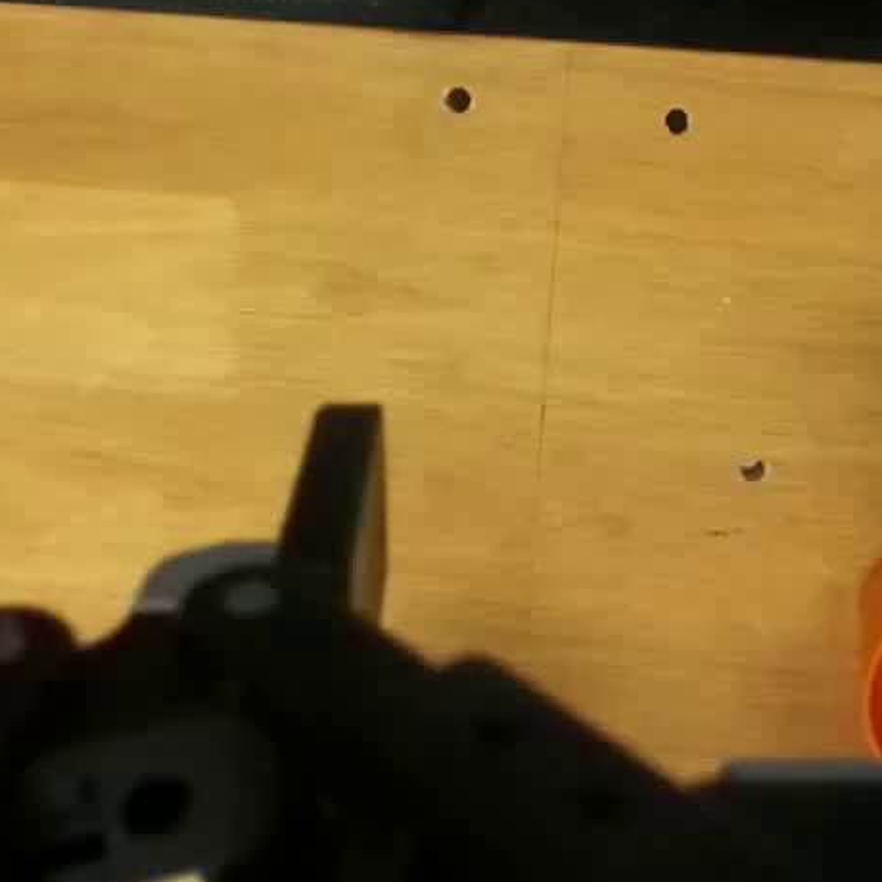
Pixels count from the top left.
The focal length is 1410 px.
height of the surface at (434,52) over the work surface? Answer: 0.0 centimeters
